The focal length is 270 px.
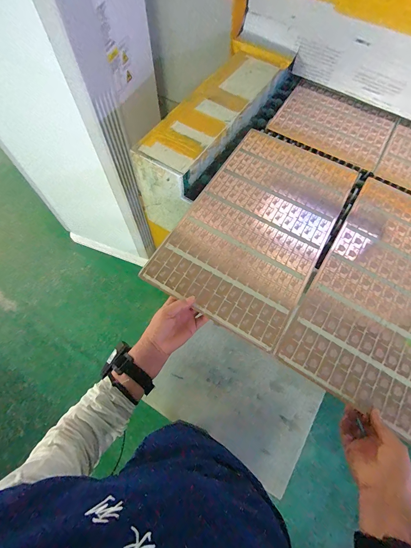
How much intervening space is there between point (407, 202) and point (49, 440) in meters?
0.861

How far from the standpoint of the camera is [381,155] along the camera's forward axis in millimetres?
702

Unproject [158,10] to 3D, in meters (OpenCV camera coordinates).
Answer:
(-0.164, -0.912, 0.924)

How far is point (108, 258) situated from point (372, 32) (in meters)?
1.401

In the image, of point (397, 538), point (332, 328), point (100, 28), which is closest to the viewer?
point (397, 538)

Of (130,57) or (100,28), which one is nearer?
(100,28)

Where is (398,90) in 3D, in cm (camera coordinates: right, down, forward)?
(52.0, -49.3, 71.7)

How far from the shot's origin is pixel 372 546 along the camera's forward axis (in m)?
0.341

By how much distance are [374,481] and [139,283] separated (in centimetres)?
135.7

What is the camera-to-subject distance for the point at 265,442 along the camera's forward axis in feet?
2.727

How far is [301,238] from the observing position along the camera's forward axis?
0.588 m

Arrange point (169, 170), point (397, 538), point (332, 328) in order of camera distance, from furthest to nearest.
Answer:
point (169, 170) > point (332, 328) > point (397, 538)

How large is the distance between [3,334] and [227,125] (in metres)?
1.531

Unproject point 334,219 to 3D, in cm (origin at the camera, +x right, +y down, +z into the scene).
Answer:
(29.8, -12.6, 61.5)

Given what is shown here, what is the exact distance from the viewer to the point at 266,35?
2.578 feet

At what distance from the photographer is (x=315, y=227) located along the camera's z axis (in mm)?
600

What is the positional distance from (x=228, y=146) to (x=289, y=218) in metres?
0.280

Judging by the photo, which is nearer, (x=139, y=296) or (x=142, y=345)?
(x=142, y=345)

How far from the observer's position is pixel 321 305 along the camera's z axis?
1.753ft

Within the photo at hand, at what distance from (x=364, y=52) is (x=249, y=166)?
437 millimetres

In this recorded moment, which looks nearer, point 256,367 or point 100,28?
point 100,28

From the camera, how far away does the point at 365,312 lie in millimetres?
530

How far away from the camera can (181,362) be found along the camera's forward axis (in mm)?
924
